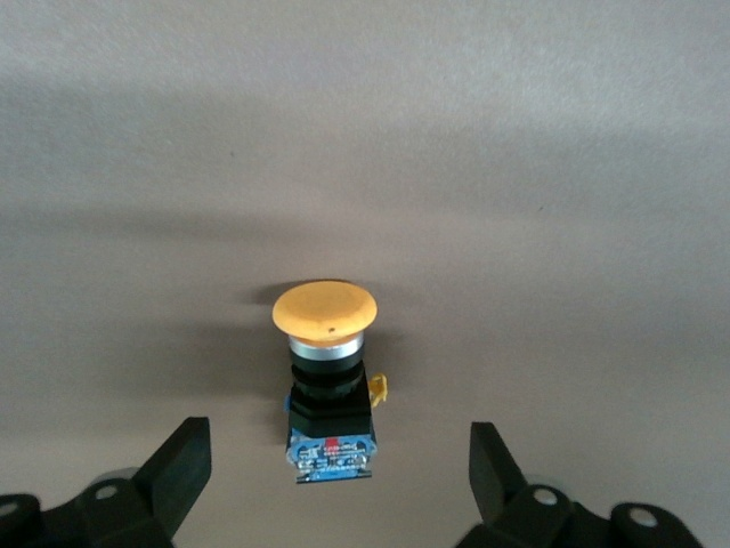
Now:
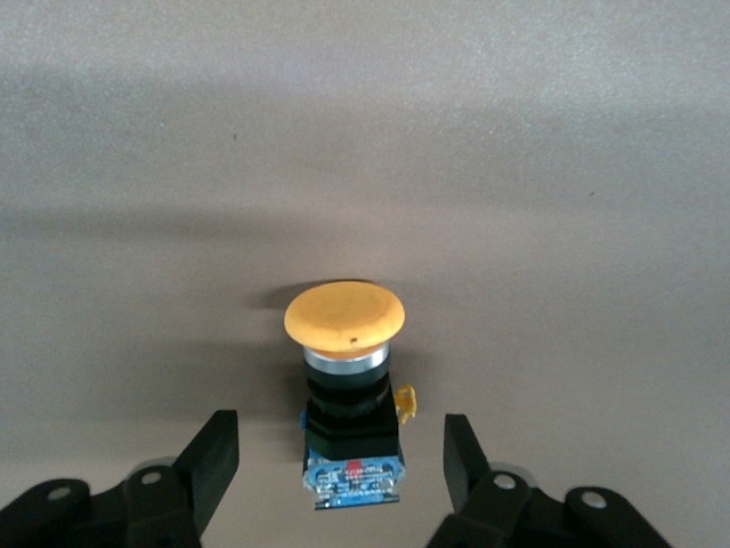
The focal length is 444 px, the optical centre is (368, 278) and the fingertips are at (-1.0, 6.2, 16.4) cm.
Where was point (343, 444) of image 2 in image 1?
[322, 423]
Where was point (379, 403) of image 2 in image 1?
[354, 387]
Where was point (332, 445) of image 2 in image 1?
[312, 424]
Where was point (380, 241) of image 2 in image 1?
[358, 246]
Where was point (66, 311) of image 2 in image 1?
[77, 303]
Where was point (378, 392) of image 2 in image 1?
[353, 376]
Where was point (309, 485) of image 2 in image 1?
[292, 461]
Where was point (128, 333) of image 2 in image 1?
[131, 324]
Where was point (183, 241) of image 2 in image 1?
[183, 243]
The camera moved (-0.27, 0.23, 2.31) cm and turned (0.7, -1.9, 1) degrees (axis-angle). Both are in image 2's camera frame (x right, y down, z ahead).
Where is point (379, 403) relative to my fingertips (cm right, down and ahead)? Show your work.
Same point in image 1: (354, 387)
Lens distortion: small, but the shift is too small to rely on once the turn is undone
Depth by eye ≈ 15.0 cm
Right of the camera = (x - centre x) × depth / focal length = (379 - 368) × 15.0 / 444 = 0.4 cm
Down from the camera = (y - centre y) × depth / focal length = (403 - 278) × 15.0 / 444 = 4.2 cm
Offset = (right, down, depth) - fingertips = (0.4, 4.2, 15.0) - (-1.0, 6.2, 16.4) = (1.4, -2.0, -1.4) cm
If I closed now, would that point be between the fingertips? no
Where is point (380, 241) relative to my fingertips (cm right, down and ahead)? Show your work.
Same point in image 1: (358, 246)
Lens distortion: small
With the camera's turn undone = (358, 246) rotated by (-0.7, 1.9, -1) degrees = (372, 252)
Shift in y = 252 - 241 = 11 px
Pixels from centre = 252 - 278 = -26 px
Depth = (focal length × move down - pixels from centre × move ahead) / shift = (444 × 0.23 - (-26) × 2.31) / 11 = (102.12 - (-60.06)) / 11 = 162.18 / 11 = 14.7 cm
Right of the camera = (x - centre x) × depth / focal length = (380 - 368) × 14.7 / 444 = 0.4 cm
Down from the camera = (y - centre y) × depth / focal length = (241 - 278) × 14.7 / 444 = -1.2 cm
Offset = (right, down, depth) - fingertips = (0.4, -1.2, 14.7) - (-1.0, 6.2, 16.4) = (1.4, -7.4, -1.7) cm
If I closed now, would that point be between the fingertips? no
